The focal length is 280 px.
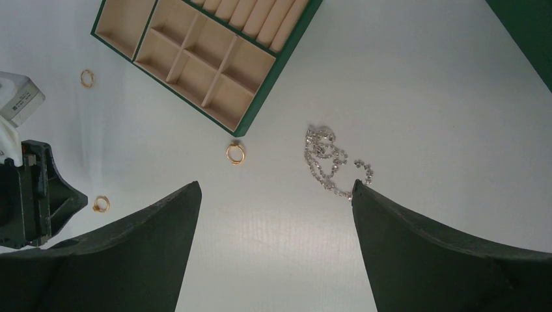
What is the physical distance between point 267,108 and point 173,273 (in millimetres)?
207

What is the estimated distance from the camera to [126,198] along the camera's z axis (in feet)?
1.201

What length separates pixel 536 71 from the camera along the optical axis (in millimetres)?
220

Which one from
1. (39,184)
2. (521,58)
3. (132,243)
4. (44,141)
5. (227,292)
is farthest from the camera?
(44,141)

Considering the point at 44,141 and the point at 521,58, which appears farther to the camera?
the point at 44,141

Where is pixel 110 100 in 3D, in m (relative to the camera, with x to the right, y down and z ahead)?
(-0.211, -0.071, 0.352)

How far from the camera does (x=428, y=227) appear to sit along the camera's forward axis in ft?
0.290

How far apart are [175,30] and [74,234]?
330 millimetres

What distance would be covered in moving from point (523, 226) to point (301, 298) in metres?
0.220

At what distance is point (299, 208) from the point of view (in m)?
0.296

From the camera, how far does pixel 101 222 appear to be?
0.386 m

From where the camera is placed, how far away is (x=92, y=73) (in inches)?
13.96

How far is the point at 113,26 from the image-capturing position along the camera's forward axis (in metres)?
0.319

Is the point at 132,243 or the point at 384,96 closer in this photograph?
the point at 132,243

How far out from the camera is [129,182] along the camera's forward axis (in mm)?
361

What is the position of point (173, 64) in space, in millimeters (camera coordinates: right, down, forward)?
(-113, -100, 301)

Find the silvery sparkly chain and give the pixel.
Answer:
(329, 159)

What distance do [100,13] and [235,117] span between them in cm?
19.5
